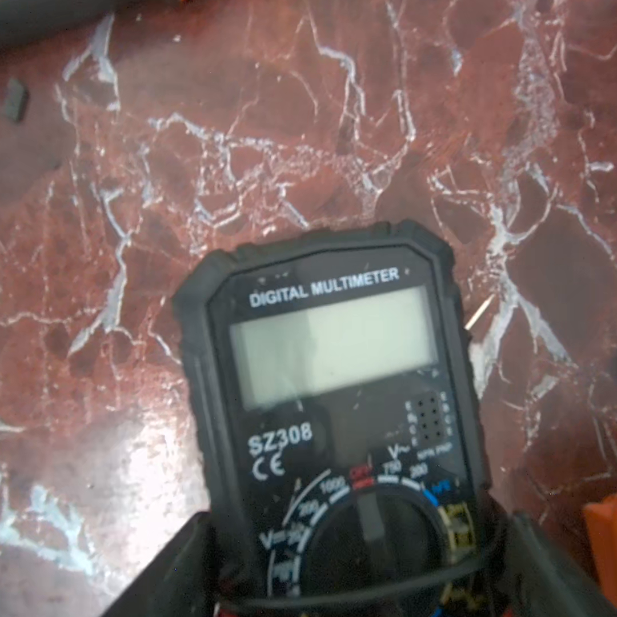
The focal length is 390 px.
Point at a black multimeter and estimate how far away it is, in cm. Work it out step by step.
Position in the image: (326, 341)
Edges: (198, 434), (473, 388)
Size in the image = sqrt((473 - 198)**2 + (434 - 388)**2) = 279 px
Actual size ~ 6.2 cm
Depth = focal length * actual size / size in the image = 390 * 6.2 / 279 = 8.7 cm
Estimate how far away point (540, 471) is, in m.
0.128
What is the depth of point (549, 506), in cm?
12.7
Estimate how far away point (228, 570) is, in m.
0.079
